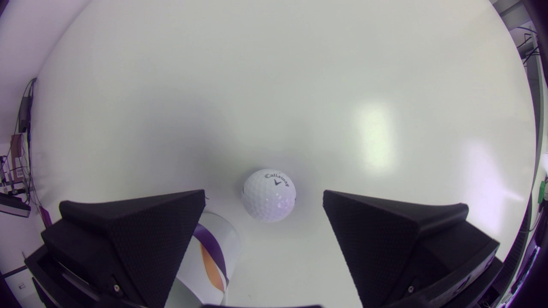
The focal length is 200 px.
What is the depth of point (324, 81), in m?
0.161
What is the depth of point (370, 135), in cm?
15.7
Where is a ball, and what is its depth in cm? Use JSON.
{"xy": [269, 195], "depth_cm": 13.8}
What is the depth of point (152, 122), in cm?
19.2
